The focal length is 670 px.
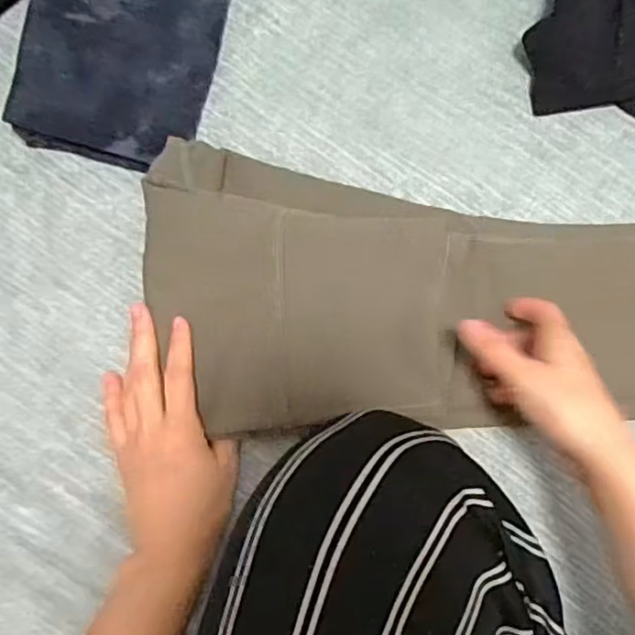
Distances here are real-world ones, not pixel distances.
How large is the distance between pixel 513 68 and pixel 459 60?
0.142 feet

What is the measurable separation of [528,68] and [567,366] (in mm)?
266

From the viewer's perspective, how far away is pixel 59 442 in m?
0.501

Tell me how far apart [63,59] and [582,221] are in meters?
0.395

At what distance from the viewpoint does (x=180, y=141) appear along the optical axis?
1.587 ft

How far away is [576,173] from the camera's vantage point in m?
0.507

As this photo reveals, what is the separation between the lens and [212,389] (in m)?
0.476

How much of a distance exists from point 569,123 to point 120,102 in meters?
0.337

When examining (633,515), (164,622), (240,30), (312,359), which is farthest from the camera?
(240,30)

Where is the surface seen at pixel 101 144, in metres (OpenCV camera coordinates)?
(-0.150, -0.122, 0.525)

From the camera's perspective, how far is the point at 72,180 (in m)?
0.541

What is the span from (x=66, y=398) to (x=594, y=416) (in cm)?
36.4

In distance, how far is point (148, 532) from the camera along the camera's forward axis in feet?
1.432

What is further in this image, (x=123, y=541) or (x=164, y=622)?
(x=123, y=541)

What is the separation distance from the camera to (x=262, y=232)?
1.578ft

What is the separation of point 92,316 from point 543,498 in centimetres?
35.7

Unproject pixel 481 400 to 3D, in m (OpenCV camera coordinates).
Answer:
(0.121, 0.061, 0.467)

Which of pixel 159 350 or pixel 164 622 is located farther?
pixel 159 350

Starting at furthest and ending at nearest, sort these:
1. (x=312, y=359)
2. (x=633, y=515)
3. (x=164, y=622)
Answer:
1. (x=312, y=359)
2. (x=164, y=622)
3. (x=633, y=515)

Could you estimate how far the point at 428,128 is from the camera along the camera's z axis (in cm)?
52.5

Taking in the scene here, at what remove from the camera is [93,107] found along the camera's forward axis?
20.52 inches

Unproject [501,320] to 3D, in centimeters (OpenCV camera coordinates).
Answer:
(14.0, 0.3, 48.6)
